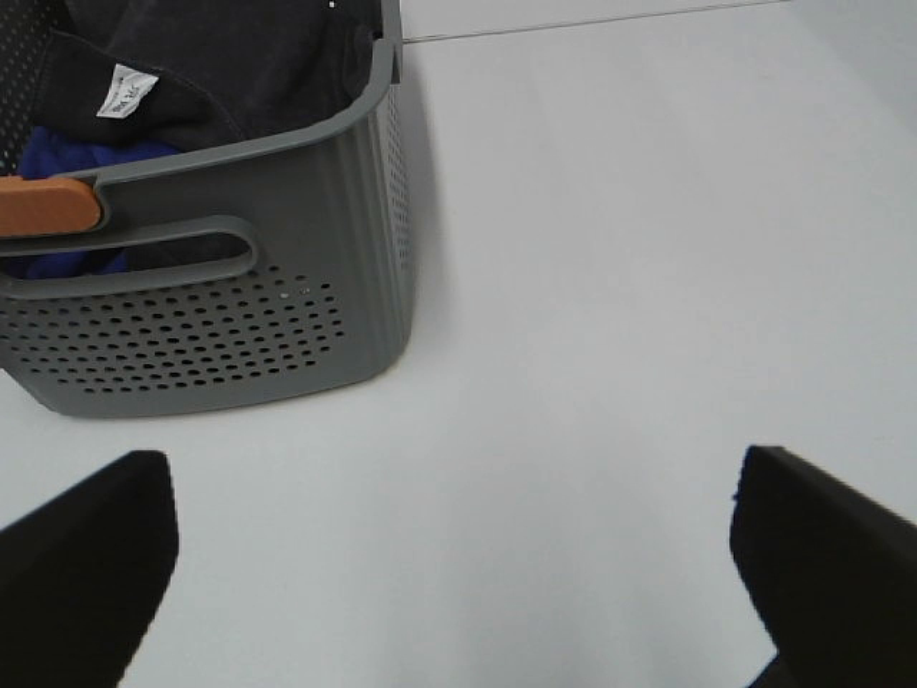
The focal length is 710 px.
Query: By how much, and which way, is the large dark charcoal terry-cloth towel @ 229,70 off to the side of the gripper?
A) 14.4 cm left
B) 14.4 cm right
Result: A
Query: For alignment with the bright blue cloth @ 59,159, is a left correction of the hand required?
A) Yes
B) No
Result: A
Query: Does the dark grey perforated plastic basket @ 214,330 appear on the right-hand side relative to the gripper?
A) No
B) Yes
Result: A
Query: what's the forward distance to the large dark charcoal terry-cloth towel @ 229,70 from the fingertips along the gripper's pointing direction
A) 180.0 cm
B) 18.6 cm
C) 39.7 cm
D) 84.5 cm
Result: C
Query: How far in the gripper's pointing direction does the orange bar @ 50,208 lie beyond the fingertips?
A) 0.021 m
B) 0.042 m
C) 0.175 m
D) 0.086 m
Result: C
